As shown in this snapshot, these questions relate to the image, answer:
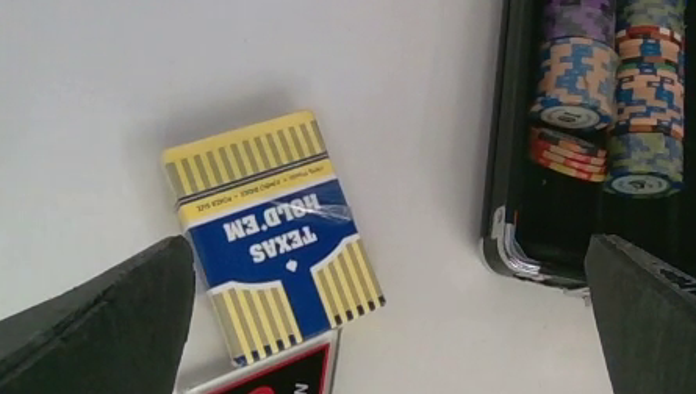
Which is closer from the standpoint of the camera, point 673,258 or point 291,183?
point 291,183

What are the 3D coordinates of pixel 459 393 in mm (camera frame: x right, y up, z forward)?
(52, -91, 312)

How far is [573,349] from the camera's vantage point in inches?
13.10

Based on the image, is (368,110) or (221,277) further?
(368,110)

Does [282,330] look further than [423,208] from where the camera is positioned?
No

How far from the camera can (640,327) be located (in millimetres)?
115

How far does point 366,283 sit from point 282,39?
4.85 inches

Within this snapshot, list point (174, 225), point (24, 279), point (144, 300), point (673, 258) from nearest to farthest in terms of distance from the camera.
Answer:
point (144, 300)
point (24, 279)
point (174, 225)
point (673, 258)

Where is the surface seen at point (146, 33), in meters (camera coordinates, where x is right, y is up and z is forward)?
(-0.089, 0.073, 0.304)

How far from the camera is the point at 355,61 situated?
13.01 inches

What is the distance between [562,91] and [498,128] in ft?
0.121

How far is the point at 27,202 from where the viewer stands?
277mm

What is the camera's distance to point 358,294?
0.942 feet

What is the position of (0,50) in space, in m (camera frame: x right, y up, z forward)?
(-0.143, 0.061, 0.286)

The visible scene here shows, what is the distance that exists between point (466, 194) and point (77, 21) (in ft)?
0.641

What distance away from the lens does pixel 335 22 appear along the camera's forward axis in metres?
0.332

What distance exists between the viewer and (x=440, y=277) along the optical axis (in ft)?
1.050

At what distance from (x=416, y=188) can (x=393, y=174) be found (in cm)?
1.4

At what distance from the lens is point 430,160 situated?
13.03 inches

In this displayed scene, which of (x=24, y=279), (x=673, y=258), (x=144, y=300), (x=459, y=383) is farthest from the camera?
(x=673, y=258)

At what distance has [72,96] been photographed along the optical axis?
29.0cm

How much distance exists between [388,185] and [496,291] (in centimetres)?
7.5

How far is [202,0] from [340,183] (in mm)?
107
